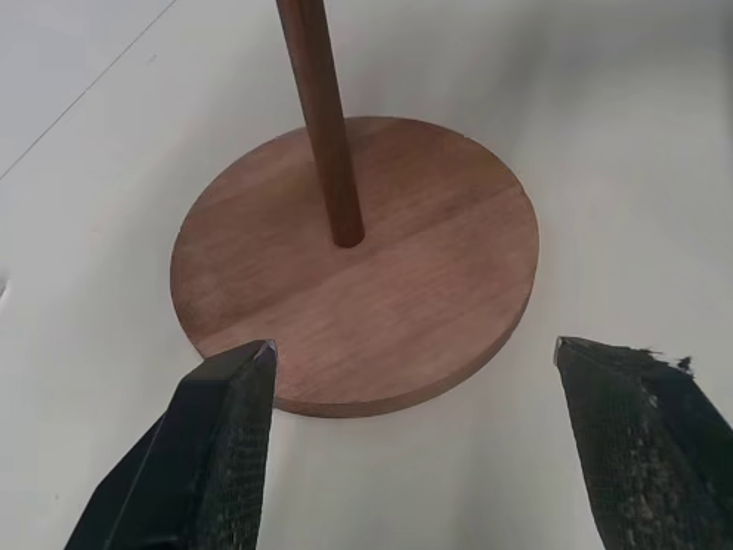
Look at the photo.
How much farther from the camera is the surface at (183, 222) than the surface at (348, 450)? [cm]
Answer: 5.4
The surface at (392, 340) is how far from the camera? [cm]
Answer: 19.7
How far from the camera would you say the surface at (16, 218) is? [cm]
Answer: 28.3
